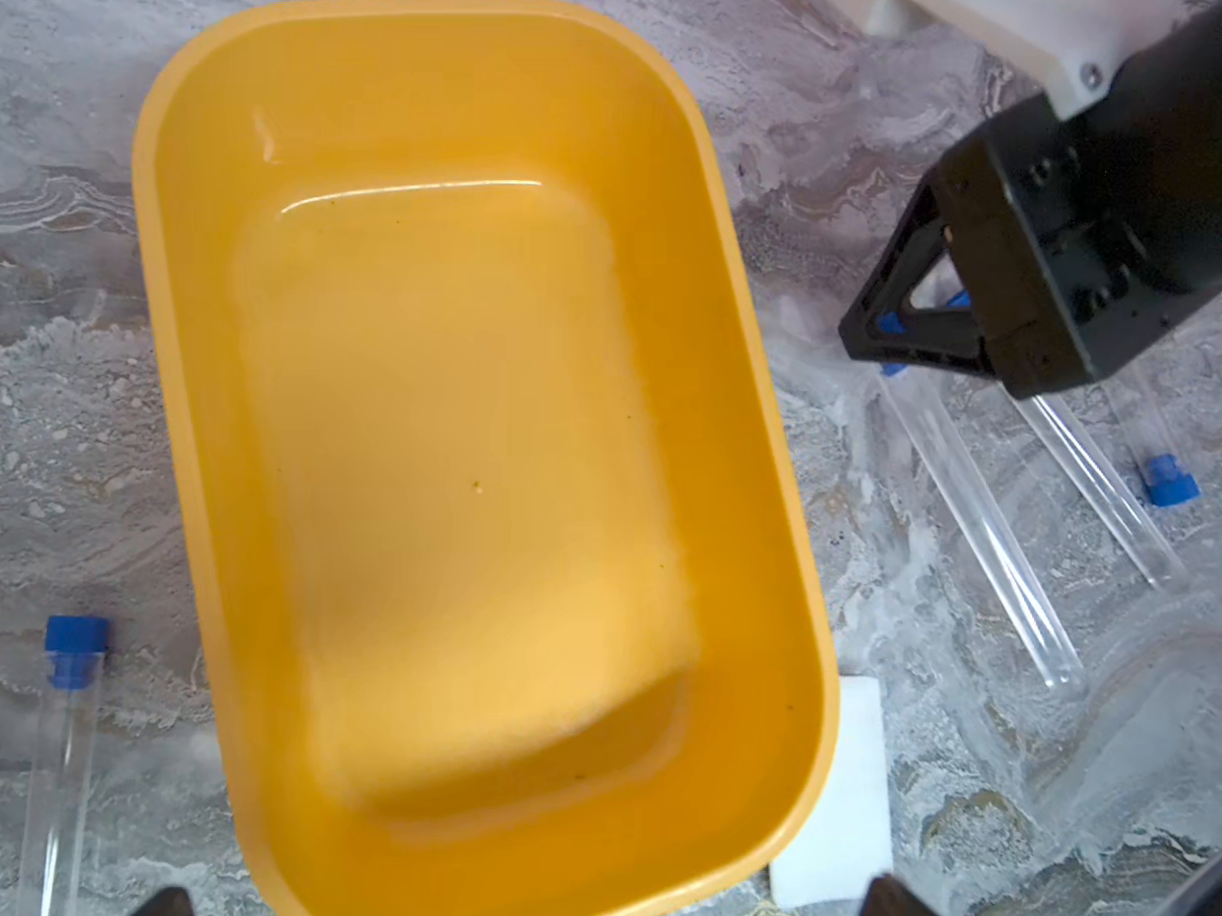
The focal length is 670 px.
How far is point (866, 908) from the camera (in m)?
0.10
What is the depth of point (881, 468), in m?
0.28
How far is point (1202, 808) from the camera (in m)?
0.30
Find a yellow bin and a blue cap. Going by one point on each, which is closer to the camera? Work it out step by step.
Yellow bin: at (509, 582), depth ≈ 24.0 cm
Blue cap: at (75, 632), depth ≈ 20.0 cm
Depths: 20.0 < 24.0
Closer to the camera: blue cap
